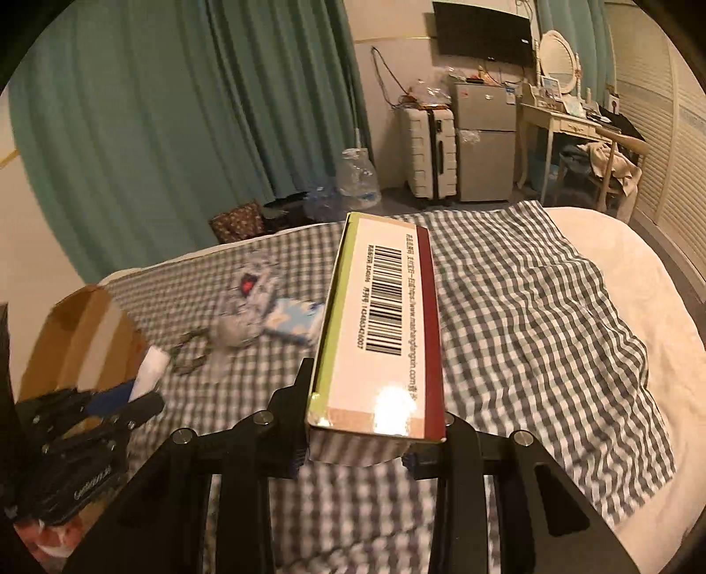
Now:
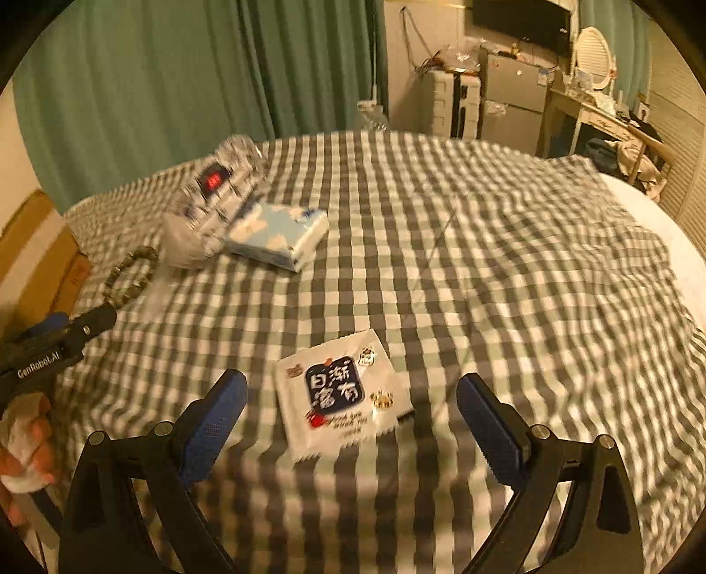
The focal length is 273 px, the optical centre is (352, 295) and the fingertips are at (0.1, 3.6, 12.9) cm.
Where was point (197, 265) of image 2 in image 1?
[246, 343]
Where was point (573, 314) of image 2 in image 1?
[489, 352]
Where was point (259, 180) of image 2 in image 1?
[277, 279]
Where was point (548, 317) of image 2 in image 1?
[467, 357]
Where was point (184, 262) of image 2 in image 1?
[237, 343]
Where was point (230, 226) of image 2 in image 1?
[264, 317]
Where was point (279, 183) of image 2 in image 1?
[290, 276]
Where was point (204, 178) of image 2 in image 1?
[241, 285]
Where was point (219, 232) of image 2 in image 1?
[257, 320]
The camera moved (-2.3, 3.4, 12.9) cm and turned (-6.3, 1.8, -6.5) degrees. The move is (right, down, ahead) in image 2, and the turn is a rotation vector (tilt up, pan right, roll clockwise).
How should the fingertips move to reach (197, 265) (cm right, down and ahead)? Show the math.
In image 1: (246, 343)
Lens distortion: too large to triangulate
Depth ≈ 19.6 cm
Right of the camera ≈ -12.7 cm
Down from the camera ≈ -2.5 cm
From the fingertips = (right, down, depth) − fingertips = (-12.7, -2.5, 19.6) − (0.1, 3.6, 12.9) = (-12.8, -6.1, 6.7) cm
Is that point where the fingertips would close? no
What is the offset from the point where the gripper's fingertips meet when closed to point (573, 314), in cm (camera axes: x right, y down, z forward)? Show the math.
In image 1: (489, 352)
Lens distortion: too large to triangulate
Depth ≈ 14.3 cm
Right of the camera ≈ 15.3 cm
Down from the camera ≈ 1.3 cm
From the fingertips = (right, down, depth) − fingertips = (15.3, 1.3, 14.3) − (0.1, 3.6, 12.9) = (15.2, -2.3, 1.4) cm
Is that point where the fingertips would close? no
